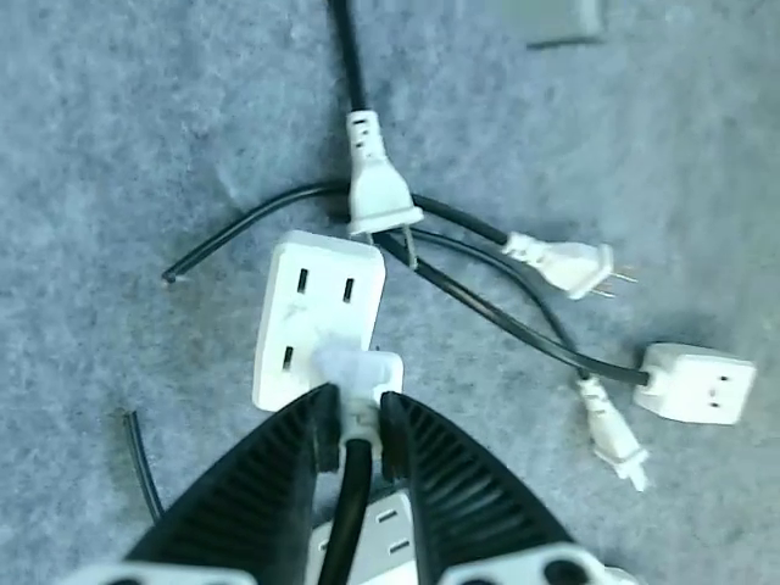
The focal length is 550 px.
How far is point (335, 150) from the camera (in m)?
0.18
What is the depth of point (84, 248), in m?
0.16
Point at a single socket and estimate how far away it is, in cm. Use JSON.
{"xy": [700, 385], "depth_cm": 22.8}
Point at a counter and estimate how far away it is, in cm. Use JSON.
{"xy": [123, 145], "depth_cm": 15.9}
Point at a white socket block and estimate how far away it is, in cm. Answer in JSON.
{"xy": [311, 319], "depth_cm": 14.5}
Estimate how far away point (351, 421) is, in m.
0.12
